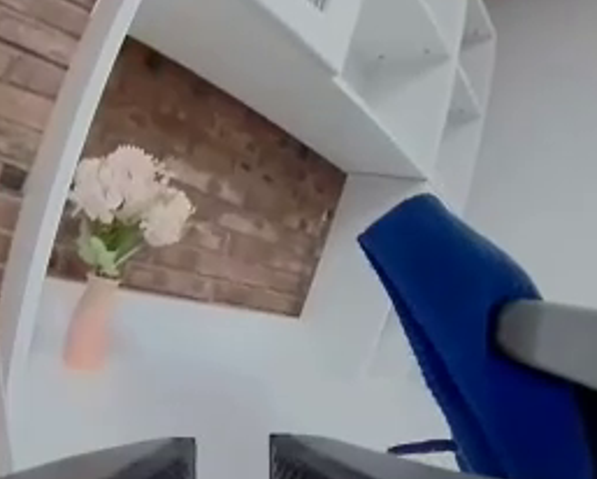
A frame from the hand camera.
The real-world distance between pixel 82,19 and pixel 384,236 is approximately 64.0 cm.
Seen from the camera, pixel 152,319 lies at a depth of 61.0 cm.
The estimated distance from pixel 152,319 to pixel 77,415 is 32.2 cm.
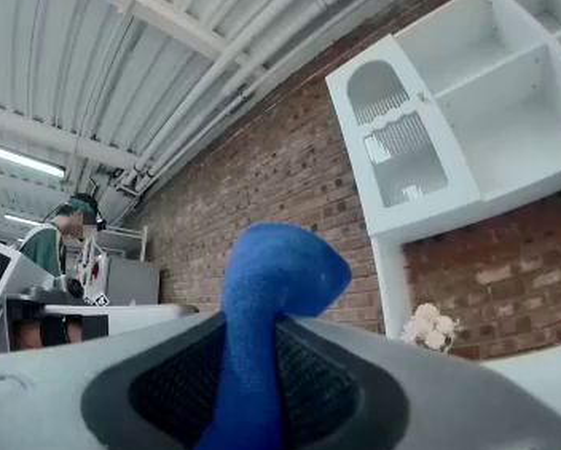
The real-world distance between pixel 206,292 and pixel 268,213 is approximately 78.6 cm.
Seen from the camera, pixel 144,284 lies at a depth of 201.2 cm.
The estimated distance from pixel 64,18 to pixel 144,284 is 235.5 cm.
